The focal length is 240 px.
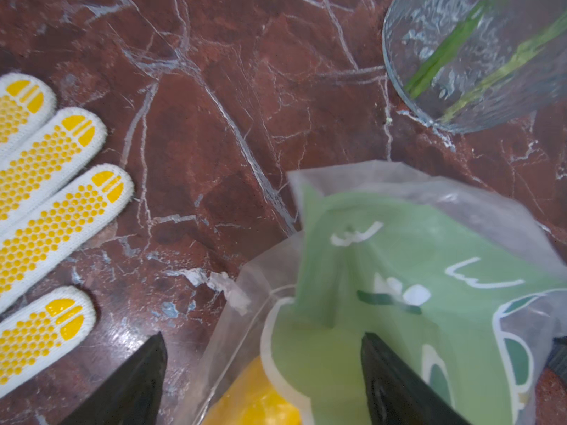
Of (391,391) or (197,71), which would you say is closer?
(391,391)

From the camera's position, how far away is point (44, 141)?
124mm

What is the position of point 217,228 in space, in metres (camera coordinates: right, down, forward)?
(-0.043, 0.009, 0.150)

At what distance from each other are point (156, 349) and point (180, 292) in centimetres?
5.9

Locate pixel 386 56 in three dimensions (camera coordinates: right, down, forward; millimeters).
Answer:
(76, -109, 183)

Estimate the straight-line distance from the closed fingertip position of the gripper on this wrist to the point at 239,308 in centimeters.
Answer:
5.8

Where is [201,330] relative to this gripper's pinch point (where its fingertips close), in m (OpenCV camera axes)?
(-0.042, 0.018, 0.047)

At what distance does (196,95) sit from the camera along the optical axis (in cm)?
15.3

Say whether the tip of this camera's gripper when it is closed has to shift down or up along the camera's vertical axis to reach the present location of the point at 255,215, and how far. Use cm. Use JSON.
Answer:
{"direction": "up", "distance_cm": 4.8}

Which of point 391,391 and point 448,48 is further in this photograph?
point 448,48

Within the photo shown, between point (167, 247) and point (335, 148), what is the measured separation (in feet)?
0.424

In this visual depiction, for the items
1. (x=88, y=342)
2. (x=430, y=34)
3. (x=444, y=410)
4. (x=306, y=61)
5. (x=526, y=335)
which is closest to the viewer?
(x=444, y=410)

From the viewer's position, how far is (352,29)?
185 mm

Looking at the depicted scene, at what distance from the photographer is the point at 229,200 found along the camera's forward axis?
153mm

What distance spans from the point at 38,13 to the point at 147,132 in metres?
0.095

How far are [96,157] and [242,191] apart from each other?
91 millimetres

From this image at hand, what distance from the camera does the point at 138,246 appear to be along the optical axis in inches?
5.41

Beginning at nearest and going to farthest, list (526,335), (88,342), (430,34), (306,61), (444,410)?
(444,410)
(88,342)
(430,34)
(306,61)
(526,335)

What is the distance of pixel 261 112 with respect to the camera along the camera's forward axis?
163mm

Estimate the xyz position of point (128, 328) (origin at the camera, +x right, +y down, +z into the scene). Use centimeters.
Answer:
(-9.1, 6.4, 13.3)

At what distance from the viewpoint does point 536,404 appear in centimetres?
19.5

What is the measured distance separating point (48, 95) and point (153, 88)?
5.8 cm

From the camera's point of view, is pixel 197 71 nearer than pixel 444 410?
No

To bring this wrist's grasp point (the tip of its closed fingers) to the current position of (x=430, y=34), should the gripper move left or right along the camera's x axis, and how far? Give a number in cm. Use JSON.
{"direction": "right", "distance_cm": 9.6}

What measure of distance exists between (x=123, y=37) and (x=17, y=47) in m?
0.060

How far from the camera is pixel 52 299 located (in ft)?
0.392

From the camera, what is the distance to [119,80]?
0.467 feet
